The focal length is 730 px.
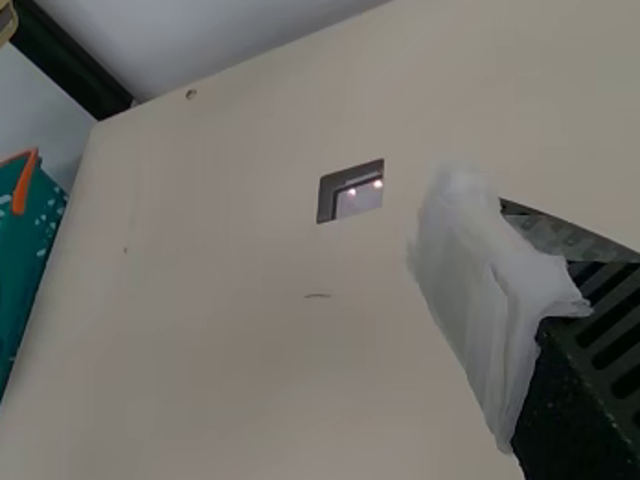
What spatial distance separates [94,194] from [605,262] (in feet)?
2.574

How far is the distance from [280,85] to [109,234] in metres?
0.242

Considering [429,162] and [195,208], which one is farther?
[195,208]

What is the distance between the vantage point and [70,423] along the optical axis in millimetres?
646

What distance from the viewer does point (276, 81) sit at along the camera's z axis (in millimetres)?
740

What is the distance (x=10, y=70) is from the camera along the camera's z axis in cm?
88.8

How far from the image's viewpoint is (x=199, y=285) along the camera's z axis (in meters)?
0.649

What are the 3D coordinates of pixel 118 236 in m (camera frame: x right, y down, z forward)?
(-0.214, -0.004, 0.751)

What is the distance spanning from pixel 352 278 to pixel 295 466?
0.479ft

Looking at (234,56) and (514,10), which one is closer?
(514,10)

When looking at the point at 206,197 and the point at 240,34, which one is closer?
the point at 206,197

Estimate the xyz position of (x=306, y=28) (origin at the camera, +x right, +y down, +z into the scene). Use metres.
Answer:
(-0.017, -0.238, 0.808)

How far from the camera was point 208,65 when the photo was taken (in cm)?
86.6

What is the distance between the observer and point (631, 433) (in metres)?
0.074

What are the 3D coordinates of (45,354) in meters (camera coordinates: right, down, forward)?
(-0.282, 0.117, 0.718)

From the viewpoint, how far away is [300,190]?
0.643 metres

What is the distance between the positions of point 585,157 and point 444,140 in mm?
114

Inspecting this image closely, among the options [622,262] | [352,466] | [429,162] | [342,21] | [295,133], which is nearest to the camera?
[622,262]

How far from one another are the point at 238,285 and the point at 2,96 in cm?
52.6

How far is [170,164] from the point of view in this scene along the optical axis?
2.510 feet

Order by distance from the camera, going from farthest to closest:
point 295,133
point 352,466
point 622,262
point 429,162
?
point 295,133, point 429,162, point 352,466, point 622,262

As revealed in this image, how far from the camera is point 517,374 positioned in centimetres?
9.4

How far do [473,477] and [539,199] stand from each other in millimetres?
194
